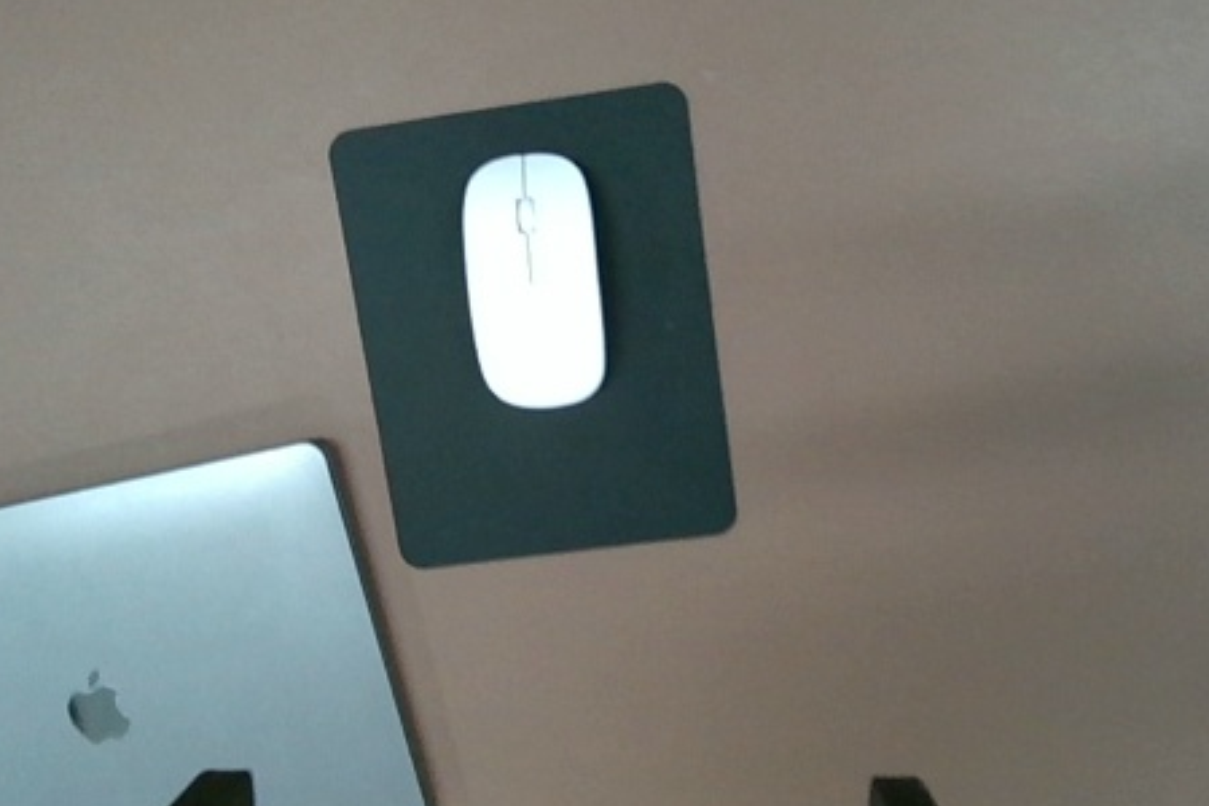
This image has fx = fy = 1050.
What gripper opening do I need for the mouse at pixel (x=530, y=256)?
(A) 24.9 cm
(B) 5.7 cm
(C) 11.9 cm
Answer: (B) 5.7 cm
